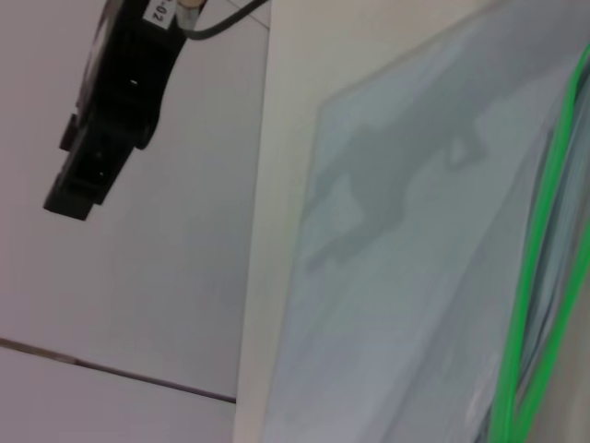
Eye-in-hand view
### Work out how far the spot at pixel (502, 101) is from the spot at pixel (466, 152). In cm, please.
2.9

### what is distance of the spot at pixel (86, 411) to the camera
In cm, please.
33.6

### closest to cam between the spot at pixel (65, 109) and the spot at pixel (65, 416)?
spot at pixel (65, 416)

### please estimate depth for the spot at pixel (281, 298)
In cm, please.
39.0

### what is distance of the spot at pixel (172, 344) to the camera
In cm, please.
38.8

### The spot at pixel (466, 152) is how far from the camera (cm)?
27.9

### How far does the spot at pixel (281, 298) sit from the spot at pixel (86, 411) (cm)?
14.0

